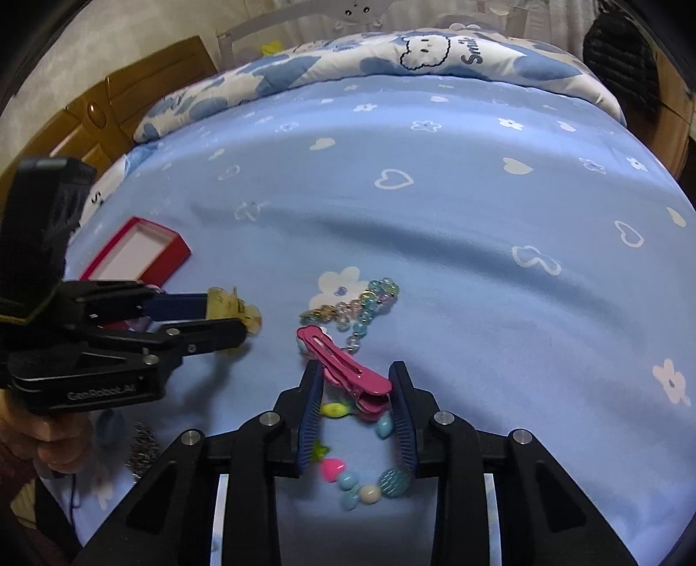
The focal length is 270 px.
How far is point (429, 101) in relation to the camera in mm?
375

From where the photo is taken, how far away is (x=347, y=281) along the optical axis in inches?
6.96

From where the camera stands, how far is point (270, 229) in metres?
0.225

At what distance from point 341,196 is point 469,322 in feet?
0.535

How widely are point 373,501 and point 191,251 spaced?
268 mm

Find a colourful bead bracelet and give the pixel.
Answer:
(353,479)

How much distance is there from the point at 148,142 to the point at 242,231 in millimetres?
1323

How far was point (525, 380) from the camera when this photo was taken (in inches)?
4.44

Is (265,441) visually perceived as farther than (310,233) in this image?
No

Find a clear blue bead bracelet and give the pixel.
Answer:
(373, 300)

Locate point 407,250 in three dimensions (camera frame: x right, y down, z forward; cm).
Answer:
(3.7, -3.3, 18.0)

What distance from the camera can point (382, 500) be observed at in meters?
0.095

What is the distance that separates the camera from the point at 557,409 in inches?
3.84

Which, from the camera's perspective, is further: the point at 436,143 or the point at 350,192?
the point at 436,143

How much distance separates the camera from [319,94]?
1.751 feet

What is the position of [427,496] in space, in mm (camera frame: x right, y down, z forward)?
(33, 89, 92)

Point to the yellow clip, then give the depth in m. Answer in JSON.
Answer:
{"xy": [222, 304], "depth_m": 0.155}

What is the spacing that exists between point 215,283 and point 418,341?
0.546ft

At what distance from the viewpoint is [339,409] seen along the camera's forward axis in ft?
0.413

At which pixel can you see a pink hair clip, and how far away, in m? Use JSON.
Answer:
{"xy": [348, 365], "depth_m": 0.125}

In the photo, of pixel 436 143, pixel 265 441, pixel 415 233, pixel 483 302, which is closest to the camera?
pixel 265 441
